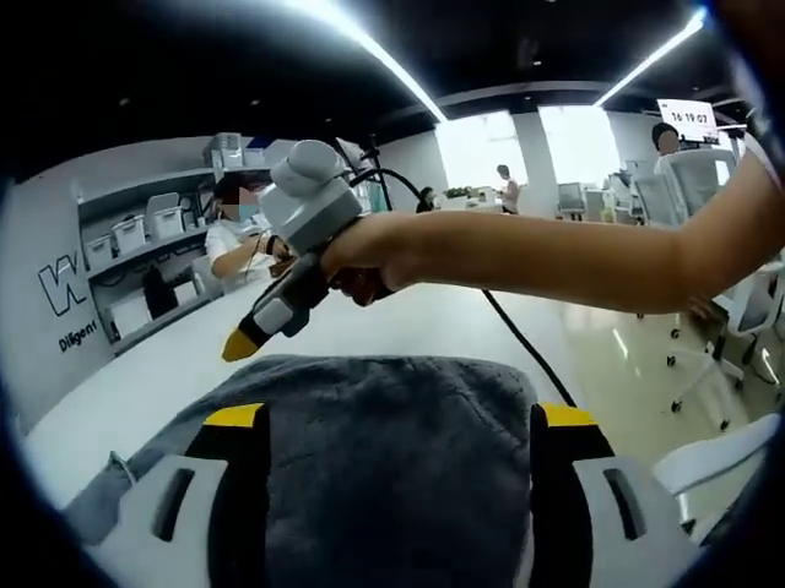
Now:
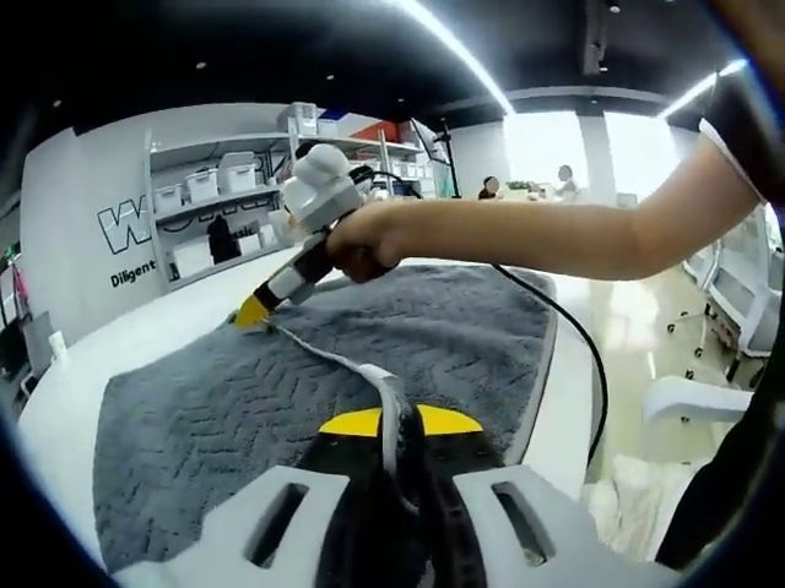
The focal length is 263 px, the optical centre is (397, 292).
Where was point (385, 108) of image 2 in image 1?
[313, 130]
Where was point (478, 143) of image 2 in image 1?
[411, 156]
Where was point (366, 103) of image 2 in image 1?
[293, 126]
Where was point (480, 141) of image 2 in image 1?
[412, 153]
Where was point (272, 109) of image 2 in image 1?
[197, 143]
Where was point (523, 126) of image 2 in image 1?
[456, 132]
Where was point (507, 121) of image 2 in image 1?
[439, 129]
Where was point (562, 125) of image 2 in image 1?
[496, 126]
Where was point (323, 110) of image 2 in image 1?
[249, 139]
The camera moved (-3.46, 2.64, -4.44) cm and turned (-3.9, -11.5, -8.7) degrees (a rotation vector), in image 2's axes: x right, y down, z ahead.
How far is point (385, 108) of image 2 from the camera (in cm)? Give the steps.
Match in image 1: (313, 130)
Lens distortion: too large to triangulate
Depth: about 357.5 cm
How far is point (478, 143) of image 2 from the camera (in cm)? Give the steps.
Match in image 1: (411, 156)
Lens distortion: too large to triangulate
Depth: about 465.6 cm
